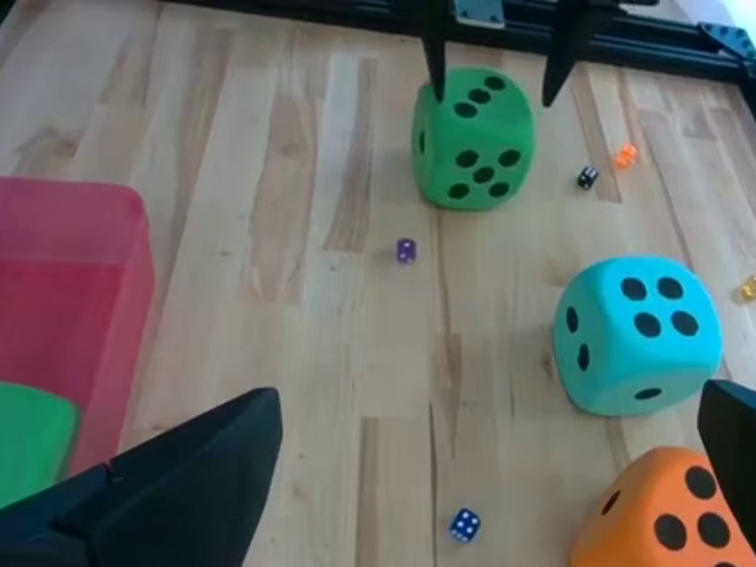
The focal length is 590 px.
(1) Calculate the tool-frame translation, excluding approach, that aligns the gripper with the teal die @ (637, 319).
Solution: Move the gripper 9.9 centimeters right and 6.5 centimeters down.
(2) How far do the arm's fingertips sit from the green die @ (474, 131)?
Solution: Around 33.1 centimeters, I'd say.
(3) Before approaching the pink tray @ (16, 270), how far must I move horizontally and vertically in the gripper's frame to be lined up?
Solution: Shift 28.8 centimeters left and 4.5 centimeters down.
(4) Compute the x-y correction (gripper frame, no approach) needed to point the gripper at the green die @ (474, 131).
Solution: Shift 0.6 centimeters right and 3.5 centimeters up.
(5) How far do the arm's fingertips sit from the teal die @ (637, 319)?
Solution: Around 25.5 centimeters, I'd say.
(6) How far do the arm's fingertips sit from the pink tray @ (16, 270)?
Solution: Around 39.1 centimeters, I'd say.
